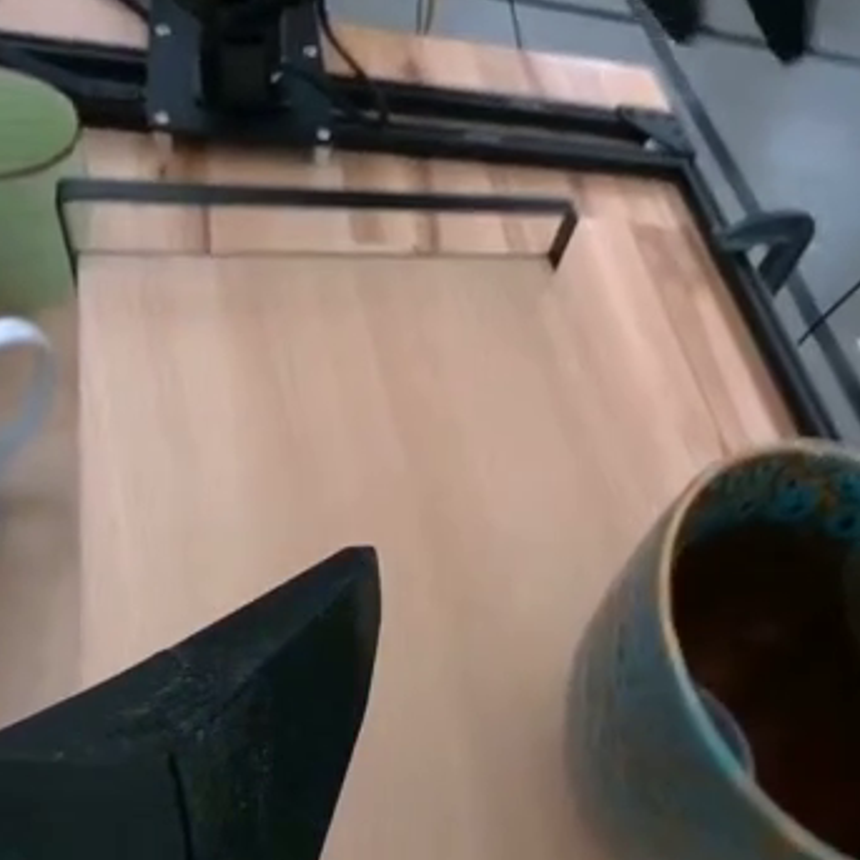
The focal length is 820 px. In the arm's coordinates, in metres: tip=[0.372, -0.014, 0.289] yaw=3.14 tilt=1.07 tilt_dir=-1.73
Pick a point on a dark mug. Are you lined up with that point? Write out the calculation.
Dark mug: at (806, 658)
Spot straight below the gripper: (433, 849)
Gap right in the picture ~ 0.096 m
Gap up in the picture ~ 0.045 m
Picture right, in the arm's axes = (cos(yaw), sin(yaw)) = (cos(3.14), sin(3.14)) = (-1.000, 0.002)
Picture up, in the arm's axes = (-sin(yaw), cos(yaw)) = (-0.002, -1.000)
Move = gap right * picture right + gap up * picture up = 0.096 * (-1.000, 0.002) + 0.045 * (-0.002, -1.000) = (-0.096, -0.045) m
New position = tip + move = (0.372, -0.014) + (-0.096, -0.045) = (0.276, -0.059) m
Length of the move = sqrt((-0.096)**2 + (-0.045)**2) = 0.106 m
Lined up (within 0.02 m)? 0.106 >= 0.02, so no
